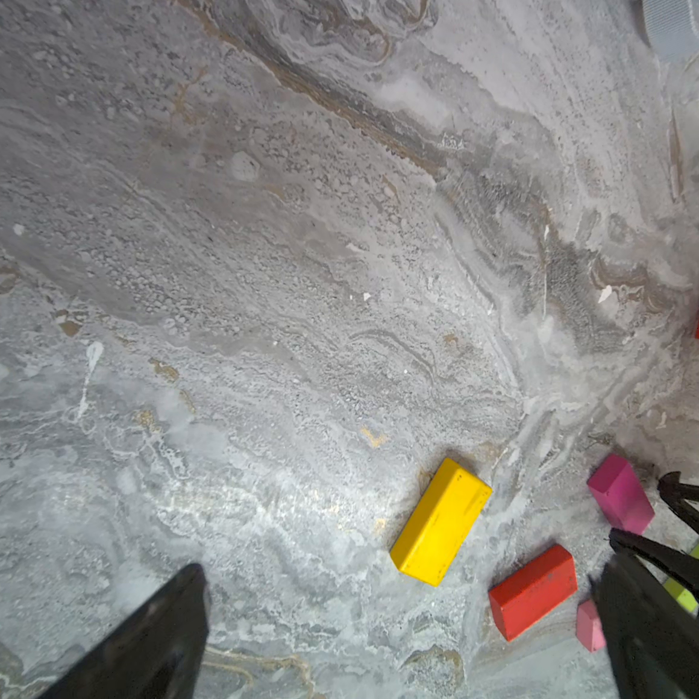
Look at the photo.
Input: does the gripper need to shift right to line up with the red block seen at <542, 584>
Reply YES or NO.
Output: YES
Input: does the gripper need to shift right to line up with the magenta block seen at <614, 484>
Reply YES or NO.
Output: YES
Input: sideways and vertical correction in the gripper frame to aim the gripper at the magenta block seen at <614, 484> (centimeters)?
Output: Aligning the claw with the magenta block seen at <614, 484> in the gripper's own frame takes 13.9 centimeters right and 11.0 centimeters down.
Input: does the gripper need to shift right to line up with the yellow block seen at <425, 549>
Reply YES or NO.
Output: YES
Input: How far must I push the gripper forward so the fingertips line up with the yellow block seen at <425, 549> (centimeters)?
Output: About 8.3 centimeters along the axis.
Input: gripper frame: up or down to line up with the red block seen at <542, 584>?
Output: In the gripper's frame, the vertical direction toward the red block seen at <542, 584> is down.
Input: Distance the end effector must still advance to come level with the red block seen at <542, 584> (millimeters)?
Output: 104 millimeters in the pointing direction.
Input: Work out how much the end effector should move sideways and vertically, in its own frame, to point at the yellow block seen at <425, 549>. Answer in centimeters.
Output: To line the gripper up with the yellow block seen at <425, 549> in its own frame, it should move 1.0 centimeters right and 9.8 centimeters down.
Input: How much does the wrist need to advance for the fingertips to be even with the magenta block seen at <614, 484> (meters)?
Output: The magenta block seen at <614, 484> is 0.139 meters ahead.
